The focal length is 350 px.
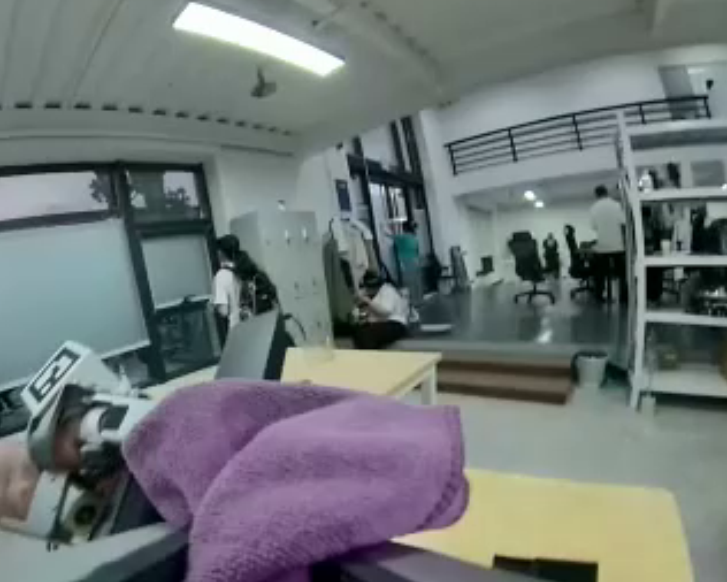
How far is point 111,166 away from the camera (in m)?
2.630

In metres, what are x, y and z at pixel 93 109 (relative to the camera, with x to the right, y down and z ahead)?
(-2.015, -1.608, 2.172)

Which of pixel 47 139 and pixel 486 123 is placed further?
pixel 486 123

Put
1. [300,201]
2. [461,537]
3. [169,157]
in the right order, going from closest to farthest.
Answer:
[461,537] < [169,157] < [300,201]

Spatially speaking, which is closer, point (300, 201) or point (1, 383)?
point (1, 383)

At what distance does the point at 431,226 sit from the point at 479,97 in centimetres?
319.9

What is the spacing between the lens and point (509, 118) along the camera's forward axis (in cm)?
769.2

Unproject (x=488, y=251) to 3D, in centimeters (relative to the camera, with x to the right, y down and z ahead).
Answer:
(293.8, -94.1, 856.6)

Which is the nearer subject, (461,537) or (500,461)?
(461,537)

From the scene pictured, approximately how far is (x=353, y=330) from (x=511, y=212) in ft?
19.382

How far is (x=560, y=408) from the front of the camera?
2497mm

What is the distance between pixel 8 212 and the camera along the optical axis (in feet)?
6.024

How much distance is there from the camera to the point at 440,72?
321.6cm

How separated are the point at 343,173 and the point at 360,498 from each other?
17.528 ft

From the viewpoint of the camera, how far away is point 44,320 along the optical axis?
1.990m

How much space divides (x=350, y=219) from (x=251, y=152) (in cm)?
158.7

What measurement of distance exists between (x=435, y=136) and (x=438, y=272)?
3.029 metres

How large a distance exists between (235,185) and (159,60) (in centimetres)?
154.3

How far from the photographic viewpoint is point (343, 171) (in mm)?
5128

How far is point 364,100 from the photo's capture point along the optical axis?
142.10 inches

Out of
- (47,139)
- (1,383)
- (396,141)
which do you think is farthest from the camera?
(396,141)

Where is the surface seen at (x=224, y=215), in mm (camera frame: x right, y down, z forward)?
(-1354, -810, 3347)

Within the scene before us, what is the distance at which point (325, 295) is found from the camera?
3.849m
